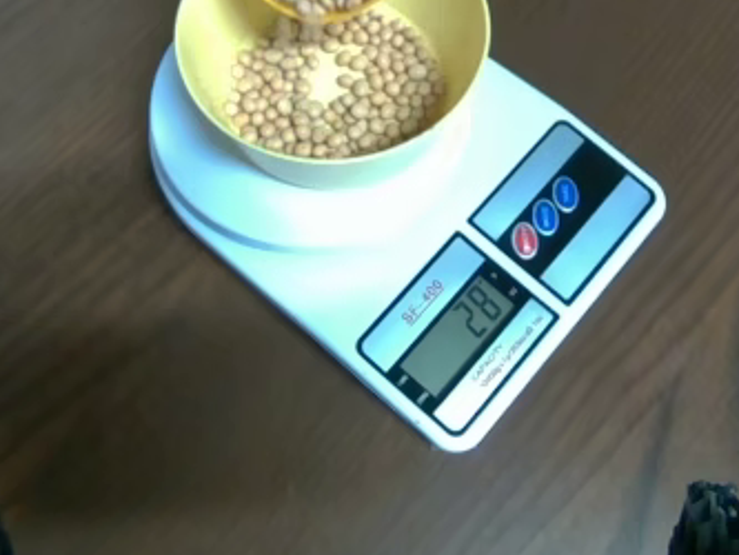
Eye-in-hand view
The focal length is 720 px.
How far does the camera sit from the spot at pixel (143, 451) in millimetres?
296 mm

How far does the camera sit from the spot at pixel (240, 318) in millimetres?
316 mm

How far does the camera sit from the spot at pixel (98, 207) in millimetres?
337 mm

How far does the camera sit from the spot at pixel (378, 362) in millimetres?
289 mm

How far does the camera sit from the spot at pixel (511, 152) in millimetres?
320 mm

